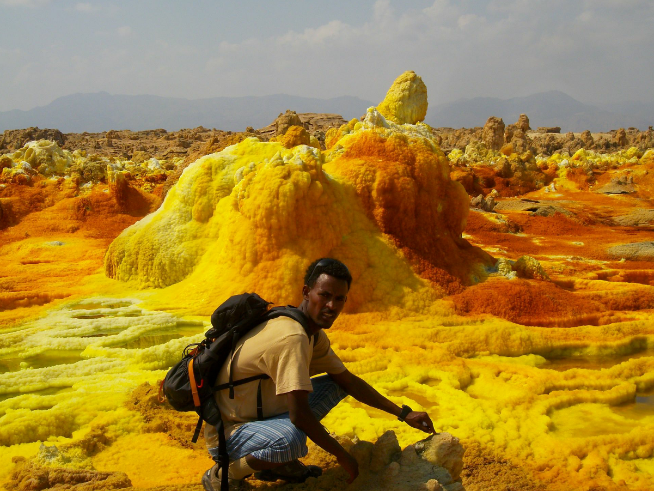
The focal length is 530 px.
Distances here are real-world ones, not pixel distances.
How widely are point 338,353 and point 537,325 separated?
2.43 metres

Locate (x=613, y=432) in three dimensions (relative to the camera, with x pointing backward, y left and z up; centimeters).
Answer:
(-385, -210, -137)

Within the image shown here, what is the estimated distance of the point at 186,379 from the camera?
7.99 ft

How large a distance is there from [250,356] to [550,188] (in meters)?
22.4

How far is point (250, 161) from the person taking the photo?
7.35m

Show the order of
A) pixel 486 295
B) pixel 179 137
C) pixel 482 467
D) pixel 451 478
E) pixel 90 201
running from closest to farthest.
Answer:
1. pixel 451 478
2. pixel 482 467
3. pixel 486 295
4. pixel 90 201
5. pixel 179 137

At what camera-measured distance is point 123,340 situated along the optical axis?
5.20 meters

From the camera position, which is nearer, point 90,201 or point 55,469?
point 55,469

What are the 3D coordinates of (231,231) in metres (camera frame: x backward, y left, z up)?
(-6.20, 1.13, 0.16)

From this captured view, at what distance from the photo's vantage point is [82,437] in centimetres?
340

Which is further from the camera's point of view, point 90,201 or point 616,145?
point 616,145

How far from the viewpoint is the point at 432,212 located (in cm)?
701

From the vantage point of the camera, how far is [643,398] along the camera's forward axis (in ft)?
14.8

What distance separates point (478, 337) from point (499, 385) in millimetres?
941

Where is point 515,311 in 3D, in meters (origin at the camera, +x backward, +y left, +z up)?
(-5.94, -2.14, -0.75)

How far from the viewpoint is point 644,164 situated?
74.6 ft

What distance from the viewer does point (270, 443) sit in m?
2.29

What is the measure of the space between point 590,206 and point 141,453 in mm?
18743

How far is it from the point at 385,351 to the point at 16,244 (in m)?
9.16

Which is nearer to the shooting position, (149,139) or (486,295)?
(486,295)

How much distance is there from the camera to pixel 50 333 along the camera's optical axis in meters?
5.34

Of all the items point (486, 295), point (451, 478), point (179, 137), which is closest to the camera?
point (451, 478)

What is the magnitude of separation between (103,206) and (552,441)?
1230 centimetres
